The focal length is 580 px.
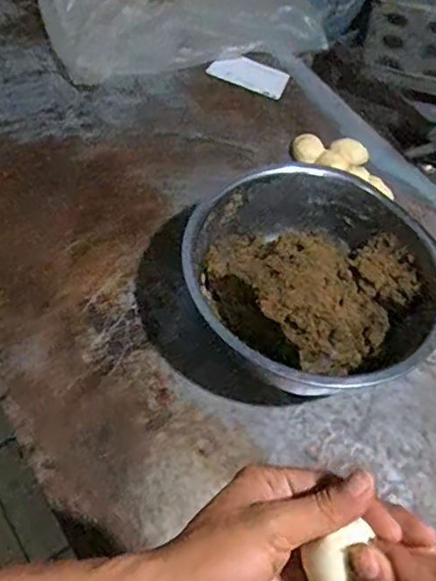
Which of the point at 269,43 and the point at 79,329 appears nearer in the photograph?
the point at 79,329

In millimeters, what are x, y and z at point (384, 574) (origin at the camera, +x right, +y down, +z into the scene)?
(84, 144, 303)

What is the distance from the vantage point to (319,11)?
175.1 centimetres

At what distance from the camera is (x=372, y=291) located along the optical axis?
32.31 inches

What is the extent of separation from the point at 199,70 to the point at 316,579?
3.190ft

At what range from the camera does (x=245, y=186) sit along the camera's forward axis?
820mm

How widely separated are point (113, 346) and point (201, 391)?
137mm

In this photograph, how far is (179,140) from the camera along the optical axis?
1.027 metres

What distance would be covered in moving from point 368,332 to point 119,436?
1.209 feet

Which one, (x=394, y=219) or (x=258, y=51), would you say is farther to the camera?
(x=258, y=51)

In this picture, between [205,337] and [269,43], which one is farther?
[269,43]

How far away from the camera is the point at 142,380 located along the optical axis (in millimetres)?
786

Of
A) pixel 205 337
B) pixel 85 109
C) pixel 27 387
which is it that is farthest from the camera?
pixel 85 109

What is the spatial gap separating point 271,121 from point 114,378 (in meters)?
0.589

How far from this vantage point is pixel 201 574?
0.306m

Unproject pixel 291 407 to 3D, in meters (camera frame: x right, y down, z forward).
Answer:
(0.099, 0.156, 0.790)

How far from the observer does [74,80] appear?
3.393 feet

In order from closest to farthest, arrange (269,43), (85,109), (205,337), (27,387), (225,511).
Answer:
(225,511) → (27,387) → (205,337) → (85,109) → (269,43)

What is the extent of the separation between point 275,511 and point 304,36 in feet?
3.607

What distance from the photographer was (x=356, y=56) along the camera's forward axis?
5.962ft

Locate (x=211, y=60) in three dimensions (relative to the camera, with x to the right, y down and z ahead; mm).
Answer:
(-12, -442, 1103)

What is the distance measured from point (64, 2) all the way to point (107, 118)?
281 millimetres

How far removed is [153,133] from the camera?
1036mm
